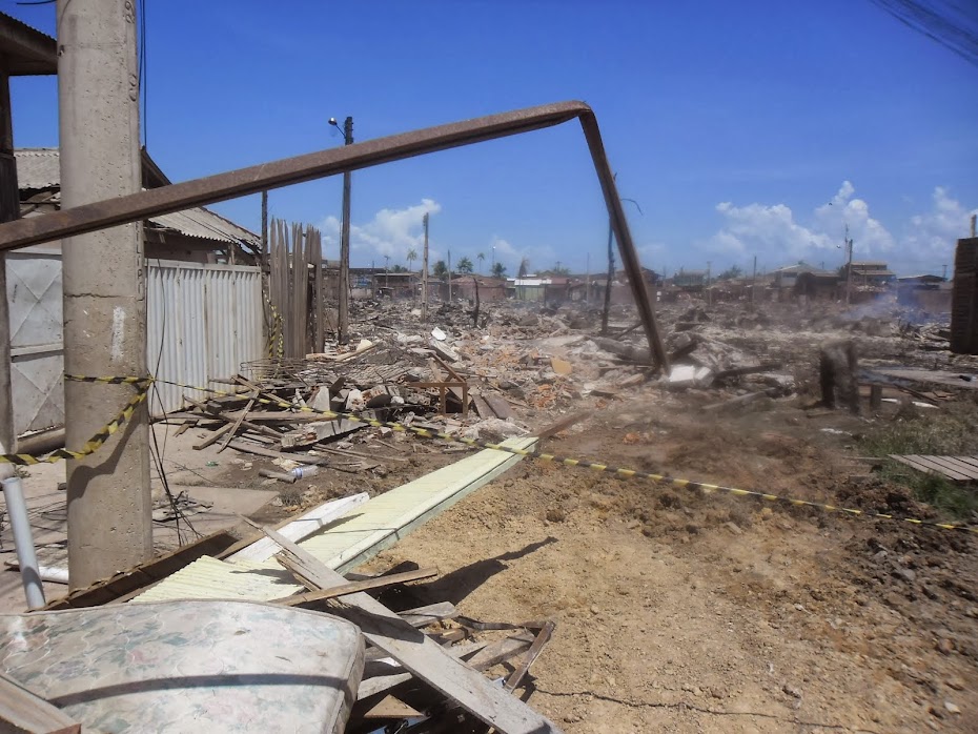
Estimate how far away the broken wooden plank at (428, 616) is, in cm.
327.0
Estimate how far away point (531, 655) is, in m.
3.385
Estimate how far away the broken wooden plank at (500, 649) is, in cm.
338.1
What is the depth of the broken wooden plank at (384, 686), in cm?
277.0
